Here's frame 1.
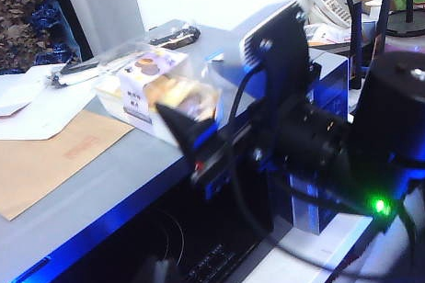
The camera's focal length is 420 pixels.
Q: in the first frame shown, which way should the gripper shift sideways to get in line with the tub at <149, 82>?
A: Left.
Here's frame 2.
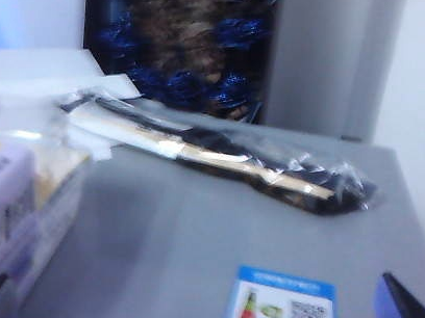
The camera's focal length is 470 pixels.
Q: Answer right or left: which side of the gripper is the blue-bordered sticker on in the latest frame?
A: Right.
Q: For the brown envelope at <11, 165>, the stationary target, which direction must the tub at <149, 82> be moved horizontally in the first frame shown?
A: Left.
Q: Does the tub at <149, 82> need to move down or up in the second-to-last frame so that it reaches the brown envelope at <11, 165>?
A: Down.
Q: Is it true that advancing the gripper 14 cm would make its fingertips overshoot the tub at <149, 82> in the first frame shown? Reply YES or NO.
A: NO.
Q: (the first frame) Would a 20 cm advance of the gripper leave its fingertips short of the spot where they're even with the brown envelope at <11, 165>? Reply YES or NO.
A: YES.
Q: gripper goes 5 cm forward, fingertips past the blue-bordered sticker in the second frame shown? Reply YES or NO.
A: NO.
